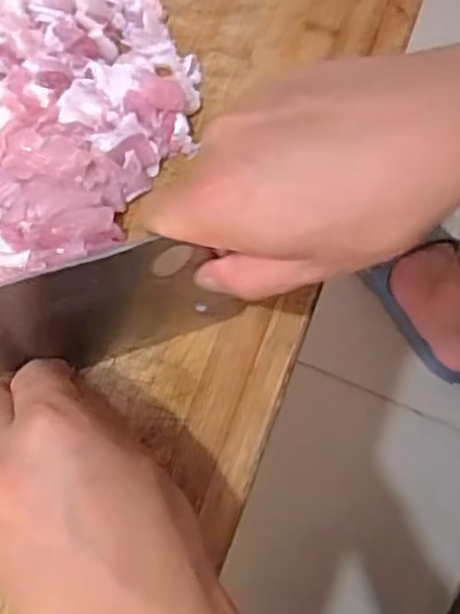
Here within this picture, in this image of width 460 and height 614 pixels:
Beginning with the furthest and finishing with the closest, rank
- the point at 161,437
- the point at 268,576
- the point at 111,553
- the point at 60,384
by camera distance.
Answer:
the point at 268,576 → the point at 161,437 → the point at 60,384 → the point at 111,553

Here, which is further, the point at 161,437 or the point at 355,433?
the point at 355,433

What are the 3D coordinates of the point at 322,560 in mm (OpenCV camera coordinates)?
(98, 269, 783)

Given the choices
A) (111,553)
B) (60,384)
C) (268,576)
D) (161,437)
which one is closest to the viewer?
(111,553)

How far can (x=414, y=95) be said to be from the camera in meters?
0.253

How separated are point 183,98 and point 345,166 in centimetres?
17.3

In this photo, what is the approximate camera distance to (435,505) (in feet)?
2.673

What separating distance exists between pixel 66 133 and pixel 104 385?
0.136m

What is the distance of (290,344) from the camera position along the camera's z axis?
0.372 m

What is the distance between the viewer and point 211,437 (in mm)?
355

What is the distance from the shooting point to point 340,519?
803mm

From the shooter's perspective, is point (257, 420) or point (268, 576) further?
point (268, 576)

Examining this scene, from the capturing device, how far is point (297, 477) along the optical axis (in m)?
0.813

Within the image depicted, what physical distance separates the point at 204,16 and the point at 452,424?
57.6cm

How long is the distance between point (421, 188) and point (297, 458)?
60.7 cm

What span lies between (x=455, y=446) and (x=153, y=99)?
596 mm

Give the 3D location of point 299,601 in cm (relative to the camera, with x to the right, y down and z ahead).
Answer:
(7.2, 30.3, 76.2)

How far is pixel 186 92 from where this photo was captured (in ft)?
1.313

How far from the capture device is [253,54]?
0.424 m

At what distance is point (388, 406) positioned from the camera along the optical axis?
84.6 cm

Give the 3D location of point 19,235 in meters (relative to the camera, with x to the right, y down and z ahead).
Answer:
(-0.107, -0.037, 0.368)

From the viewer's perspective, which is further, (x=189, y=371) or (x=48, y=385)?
(x=189, y=371)

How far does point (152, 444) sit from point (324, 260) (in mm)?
140
